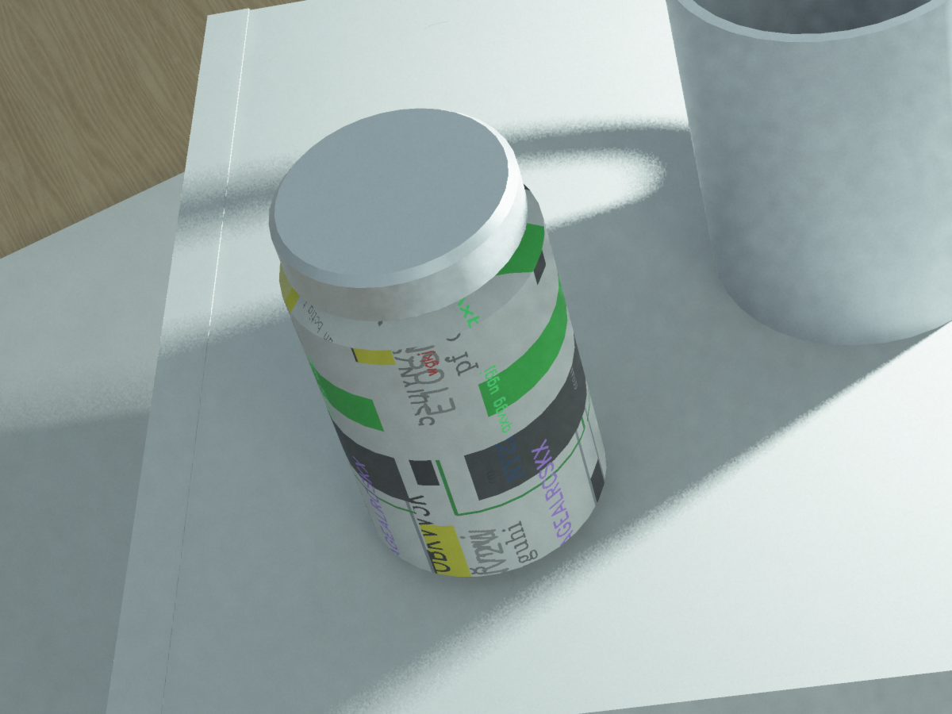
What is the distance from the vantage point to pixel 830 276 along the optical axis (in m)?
0.566

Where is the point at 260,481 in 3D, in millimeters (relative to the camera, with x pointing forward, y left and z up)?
(597, 60, -35)

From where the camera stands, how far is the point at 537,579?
0.553 m

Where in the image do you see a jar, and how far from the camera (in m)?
(440,339), 0.487 m

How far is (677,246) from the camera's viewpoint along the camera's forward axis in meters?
0.625

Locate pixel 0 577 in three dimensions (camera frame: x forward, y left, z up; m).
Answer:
(1.222, 0.273, -0.126)

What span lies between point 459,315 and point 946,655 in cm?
14.4

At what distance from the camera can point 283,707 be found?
1.780 feet

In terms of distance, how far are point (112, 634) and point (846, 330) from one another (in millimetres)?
687

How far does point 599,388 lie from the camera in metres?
0.593

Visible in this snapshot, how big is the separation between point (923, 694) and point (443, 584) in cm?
12.6

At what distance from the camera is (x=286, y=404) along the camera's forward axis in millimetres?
615

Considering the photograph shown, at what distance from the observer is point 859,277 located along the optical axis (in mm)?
564

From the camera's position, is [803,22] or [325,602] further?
[803,22]

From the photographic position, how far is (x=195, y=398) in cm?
62.4

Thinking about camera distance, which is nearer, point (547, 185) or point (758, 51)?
point (758, 51)

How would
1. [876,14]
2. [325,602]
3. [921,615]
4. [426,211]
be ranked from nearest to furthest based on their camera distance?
[426,211] < [921,615] < [325,602] < [876,14]

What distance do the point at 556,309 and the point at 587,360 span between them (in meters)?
0.090
